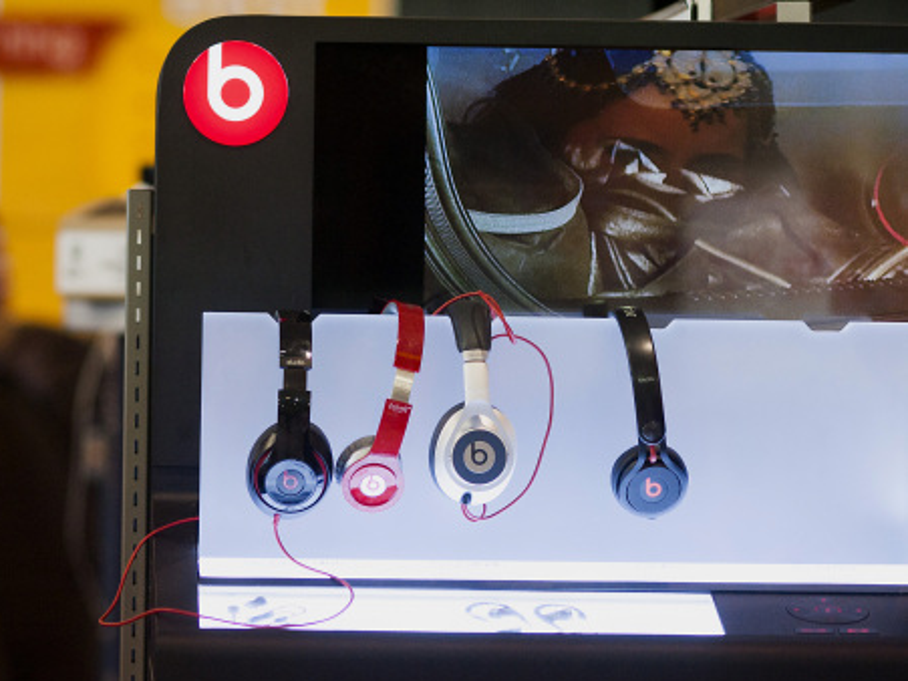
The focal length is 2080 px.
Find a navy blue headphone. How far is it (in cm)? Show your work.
Pixel: (651, 452)
Edge pixels: (633, 307), (655, 516)
Span in the image = √((655 − 633)² + (516 − 307)²) = 210 px
Actual span ≈ 20.4 cm
Depth = focal length × actual span ÷ span in the image = 2080 × 20.4 ÷ 210 = 202.1 cm
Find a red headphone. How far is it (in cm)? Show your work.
Pixel: (381, 450)
Edge pixels: (363, 510), (419, 309)
Span in the image = √((419 − 363)² + (510 − 309)²) = 209 px
Actual span ≈ 20.3 cm
Depth = focal length × actual span ÷ span in the image = 2080 × 20.3 ÷ 209 = 202.0 cm
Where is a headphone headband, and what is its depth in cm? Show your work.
Pixel: (401, 379)
Edge pixels: (387, 456), (415, 307)
Span in the image = √((415 − 387)² + (456 − 307)²) = 152 px
Actual span ≈ 14.4 cm
Depth = focal length × actual span ÷ span in the image = 2080 × 14.4 ÷ 152 = 197.1 cm
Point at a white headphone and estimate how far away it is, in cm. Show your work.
Pixel: (474, 420)
Edge pixels: (472, 301), (474, 504)
Span in the image = √((474 − 472)² + (504 − 301)²) = 203 px
Actual span ≈ 19.3 cm
Depth = focal length × actual span ÷ span in the image = 2080 × 19.3 ÷ 203 = 197.8 cm
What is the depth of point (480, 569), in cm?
208.4
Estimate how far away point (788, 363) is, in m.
2.098
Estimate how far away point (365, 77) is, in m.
2.104
